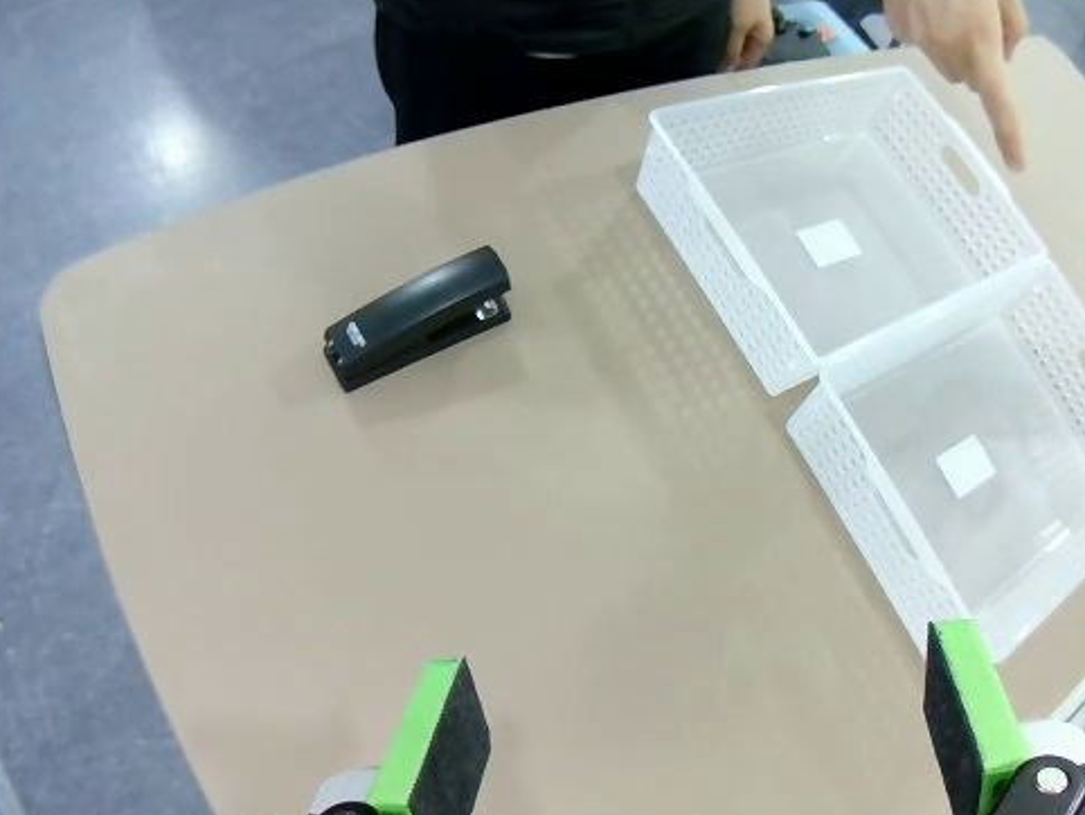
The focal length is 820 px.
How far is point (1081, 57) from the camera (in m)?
2.724
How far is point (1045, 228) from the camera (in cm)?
74.9
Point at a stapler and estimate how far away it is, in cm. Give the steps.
Location: (419, 318)
Endpoints: (327, 360), (507, 277)
Size in pixels = √((507 − 327)² + (360 − 277)²) = 198 px
True size ≈ 11.7 cm
Distance = focal length × true size ÷ size in pixels = 820 × 11.7 ÷ 198 = 48.5 cm
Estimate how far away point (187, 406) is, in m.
0.444
